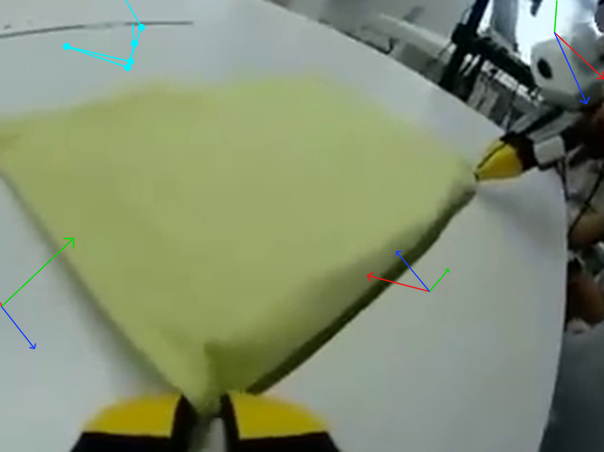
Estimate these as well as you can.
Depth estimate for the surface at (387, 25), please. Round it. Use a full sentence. The surface at (387, 25) is at a depth of 213 cm.
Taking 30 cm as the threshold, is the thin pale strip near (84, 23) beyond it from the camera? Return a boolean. True
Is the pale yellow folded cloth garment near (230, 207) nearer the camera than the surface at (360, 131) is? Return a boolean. True
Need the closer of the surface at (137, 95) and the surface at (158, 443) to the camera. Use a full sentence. In this photo, of the surface at (137, 95) and the surface at (158, 443), the one closer to the camera is the surface at (158, 443).
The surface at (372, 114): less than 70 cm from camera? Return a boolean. True
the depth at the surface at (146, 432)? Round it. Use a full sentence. Seen from the camera, the surface at (146, 432) lies at a depth of 8 cm.
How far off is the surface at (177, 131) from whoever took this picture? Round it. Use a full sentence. As far as I can tell, the surface at (177, 131) is 26 cm from the camera.
